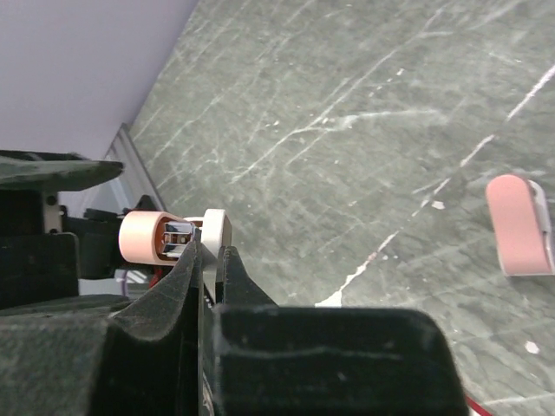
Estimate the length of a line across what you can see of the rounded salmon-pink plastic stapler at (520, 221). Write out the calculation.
True size ≈ 6.4 cm
Endpoints: (511, 174), (531, 275)
Size in pixels = √((531 − 511)² + (275 − 174)²) = 103 px
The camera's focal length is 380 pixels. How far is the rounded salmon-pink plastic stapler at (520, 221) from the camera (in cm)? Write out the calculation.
Depth = focal length × true size ÷ size in pixels = 380 × 6.4 ÷ 103 = 23.6 cm
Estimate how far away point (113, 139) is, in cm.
74.3
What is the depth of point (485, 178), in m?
0.278
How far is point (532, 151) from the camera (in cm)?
26.0
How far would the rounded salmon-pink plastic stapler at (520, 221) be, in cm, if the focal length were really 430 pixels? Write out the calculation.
Depth = focal length × true size ÷ size in pixels = 430 × 6.4 ÷ 103 = 26.7 cm
